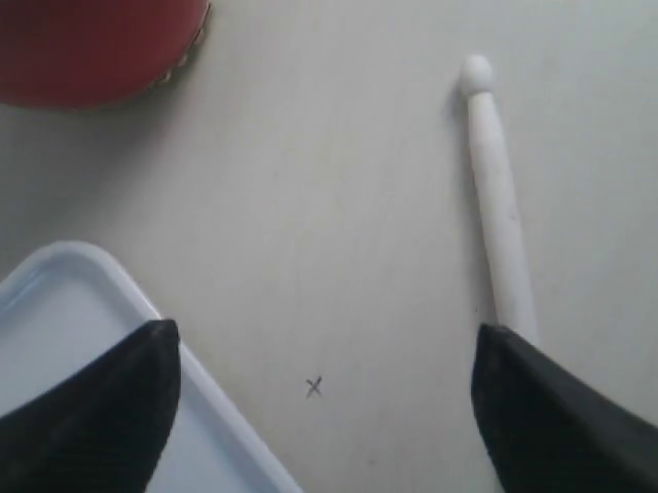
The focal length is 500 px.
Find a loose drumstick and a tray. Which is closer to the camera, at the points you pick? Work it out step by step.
Loose drumstick: at (501, 216), depth ≈ 21.2 cm
Tray: at (62, 298), depth ≈ 24.1 cm
Compare the depths: 21.2 < 24.1
Answer: loose drumstick
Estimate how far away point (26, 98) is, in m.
0.206
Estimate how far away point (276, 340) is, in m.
0.222
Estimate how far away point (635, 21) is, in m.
0.215
